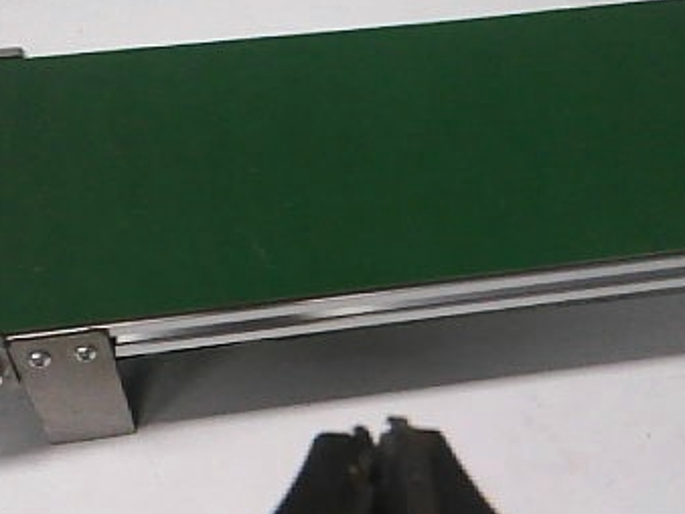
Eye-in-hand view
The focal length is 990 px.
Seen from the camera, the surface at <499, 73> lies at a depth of 436 millimeters.
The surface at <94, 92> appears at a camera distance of 429 millimeters.
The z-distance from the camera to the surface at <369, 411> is 408 millimeters.
